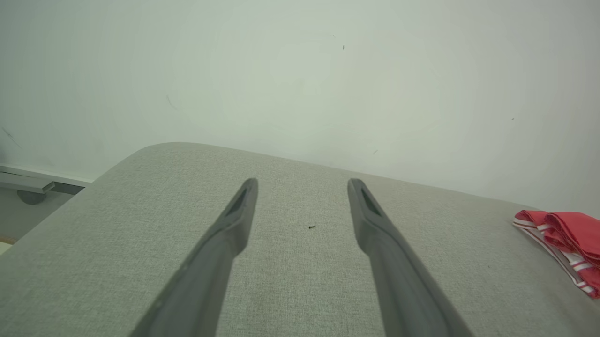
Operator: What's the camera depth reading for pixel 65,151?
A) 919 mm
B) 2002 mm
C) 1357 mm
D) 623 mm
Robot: D
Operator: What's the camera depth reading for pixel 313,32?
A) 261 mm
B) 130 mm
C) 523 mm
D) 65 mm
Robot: C
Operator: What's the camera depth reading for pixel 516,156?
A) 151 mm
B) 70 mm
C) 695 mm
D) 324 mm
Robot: C
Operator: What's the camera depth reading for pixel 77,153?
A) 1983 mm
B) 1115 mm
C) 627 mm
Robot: C
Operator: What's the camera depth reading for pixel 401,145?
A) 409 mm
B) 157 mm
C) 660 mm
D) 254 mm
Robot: C
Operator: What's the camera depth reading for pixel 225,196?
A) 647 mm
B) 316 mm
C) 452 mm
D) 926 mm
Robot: B
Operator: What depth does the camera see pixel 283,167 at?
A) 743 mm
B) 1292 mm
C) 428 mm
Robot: C
